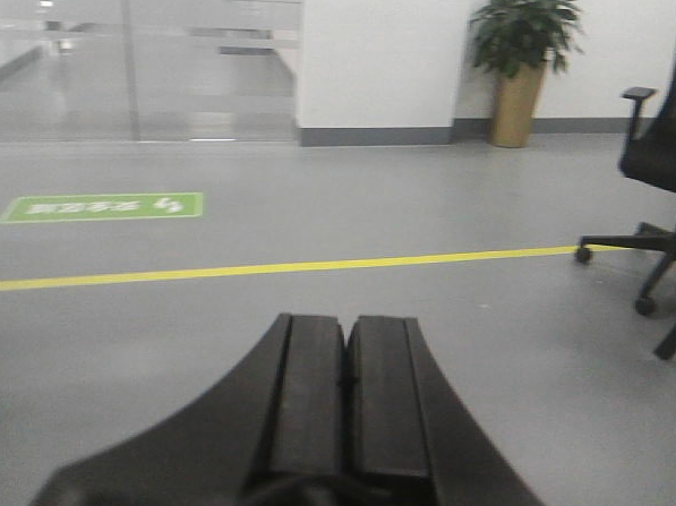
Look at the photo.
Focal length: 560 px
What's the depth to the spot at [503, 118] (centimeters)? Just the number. 352.9
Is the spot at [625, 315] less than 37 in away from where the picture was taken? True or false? false
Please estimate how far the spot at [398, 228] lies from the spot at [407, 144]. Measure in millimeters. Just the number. 1244
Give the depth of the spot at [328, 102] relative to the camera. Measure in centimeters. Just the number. 320.3
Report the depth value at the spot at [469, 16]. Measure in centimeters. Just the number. 327.5
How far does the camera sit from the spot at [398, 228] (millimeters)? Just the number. 2357
